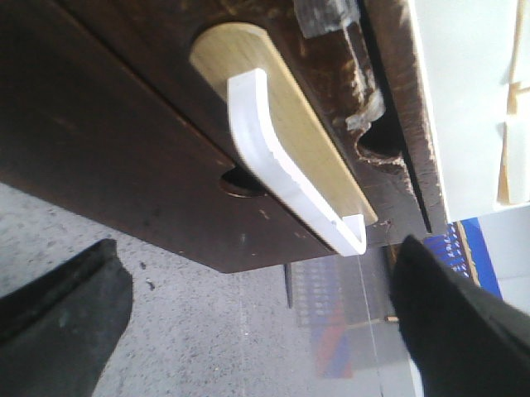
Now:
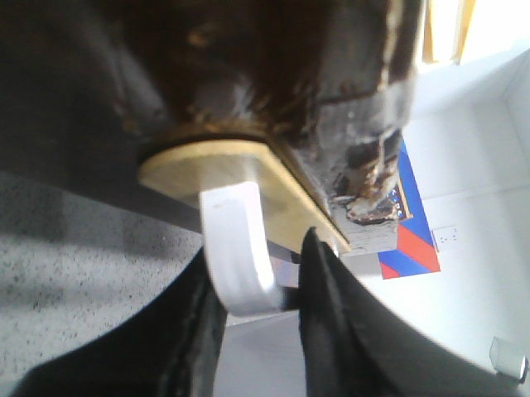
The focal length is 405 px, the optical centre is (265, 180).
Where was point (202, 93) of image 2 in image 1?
out of view
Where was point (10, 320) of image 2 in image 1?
out of view
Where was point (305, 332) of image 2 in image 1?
on the gripper
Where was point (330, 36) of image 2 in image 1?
out of view
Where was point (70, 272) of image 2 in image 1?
out of view
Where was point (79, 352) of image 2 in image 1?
on the gripper
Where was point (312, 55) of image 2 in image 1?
out of view
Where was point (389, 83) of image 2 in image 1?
out of view
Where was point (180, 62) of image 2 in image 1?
out of view
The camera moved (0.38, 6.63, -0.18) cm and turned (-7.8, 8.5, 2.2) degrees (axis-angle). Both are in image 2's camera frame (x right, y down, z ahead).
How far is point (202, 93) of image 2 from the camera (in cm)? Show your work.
Same point in image 1: out of view, so can't triangulate
Depth: about 6.8 cm
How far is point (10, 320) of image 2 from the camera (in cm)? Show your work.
Same point in image 1: out of view, so can't triangulate
Depth: about 20.8 cm
